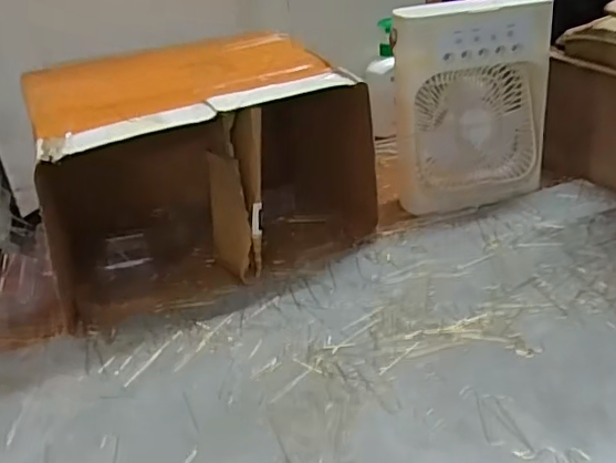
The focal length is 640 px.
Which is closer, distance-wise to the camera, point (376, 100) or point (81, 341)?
point (81, 341)

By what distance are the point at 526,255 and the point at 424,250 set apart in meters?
0.115

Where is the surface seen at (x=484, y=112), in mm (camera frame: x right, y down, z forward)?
(235, -158, 838)

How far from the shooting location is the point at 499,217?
2.605ft

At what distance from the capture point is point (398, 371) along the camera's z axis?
554 millimetres

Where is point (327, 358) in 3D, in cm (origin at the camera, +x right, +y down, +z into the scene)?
(1.8, 11.5, 57.9)

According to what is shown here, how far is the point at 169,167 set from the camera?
87.5cm

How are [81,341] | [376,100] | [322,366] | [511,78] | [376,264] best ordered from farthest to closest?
[376,100] → [511,78] → [376,264] → [81,341] → [322,366]

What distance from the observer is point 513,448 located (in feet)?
1.549

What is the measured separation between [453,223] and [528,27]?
0.819ft

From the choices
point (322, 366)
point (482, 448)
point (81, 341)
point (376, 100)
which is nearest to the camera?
point (482, 448)

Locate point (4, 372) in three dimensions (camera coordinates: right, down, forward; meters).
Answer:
(-0.286, 0.133, 0.616)

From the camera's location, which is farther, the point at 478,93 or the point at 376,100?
the point at 376,100

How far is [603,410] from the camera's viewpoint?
0.504 m

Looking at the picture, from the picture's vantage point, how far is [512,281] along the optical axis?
0.660 meters

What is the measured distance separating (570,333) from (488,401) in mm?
129

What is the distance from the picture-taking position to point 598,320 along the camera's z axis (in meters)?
0.597

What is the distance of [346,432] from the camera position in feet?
1.634

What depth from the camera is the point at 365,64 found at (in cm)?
111.1

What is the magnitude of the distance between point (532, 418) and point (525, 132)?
451mm

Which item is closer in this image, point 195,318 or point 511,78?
point 195,318

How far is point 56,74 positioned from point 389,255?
41.2 cm

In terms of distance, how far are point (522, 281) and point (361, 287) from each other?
0.556 ft
